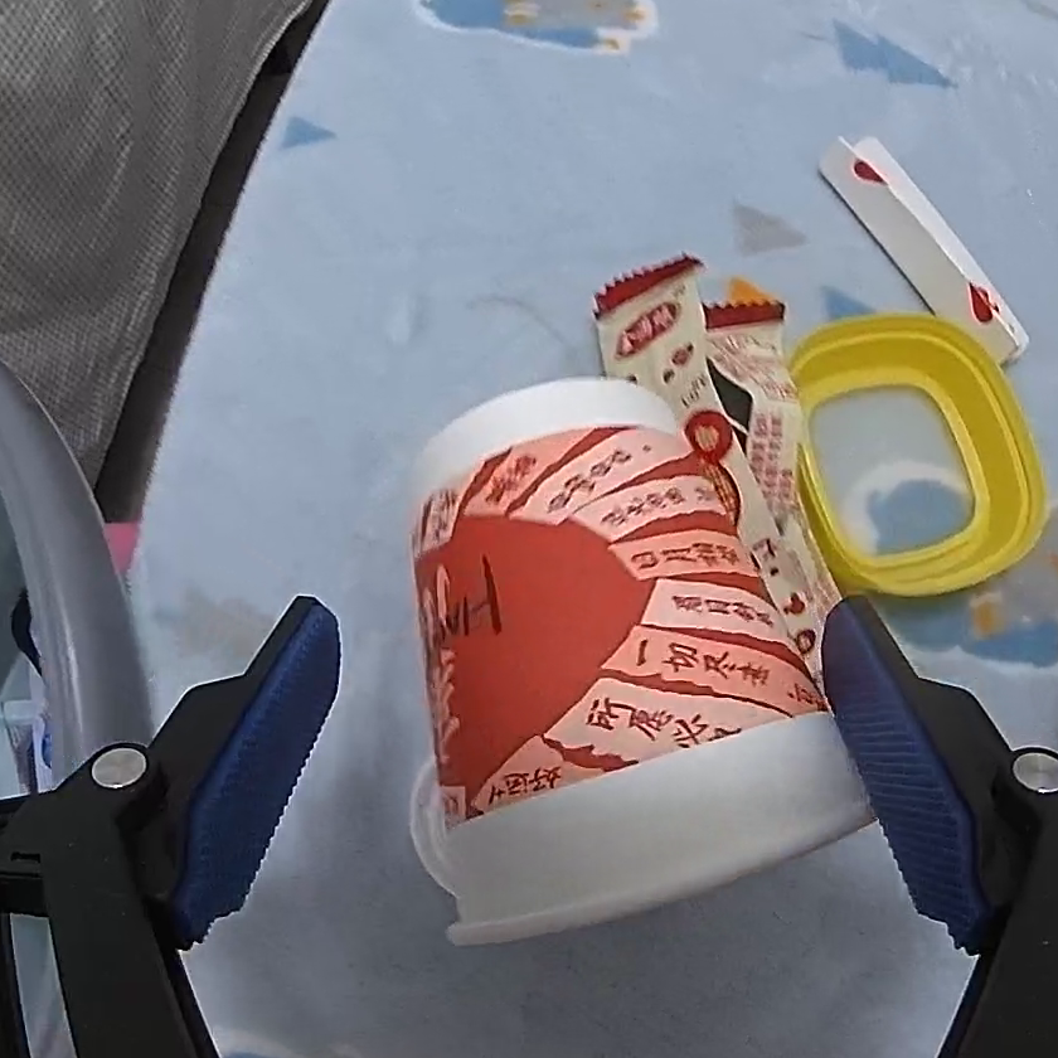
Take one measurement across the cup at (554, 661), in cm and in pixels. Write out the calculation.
Physical size ≈ 5.3 cm
Edge pixels: (430, 710), (763, 582)
Size in the image = sqrt((763 - 430)^2 + (710 - 582)^2) = 357 px
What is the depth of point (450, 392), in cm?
18.8
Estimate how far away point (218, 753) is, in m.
0.075
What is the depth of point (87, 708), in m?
0.129
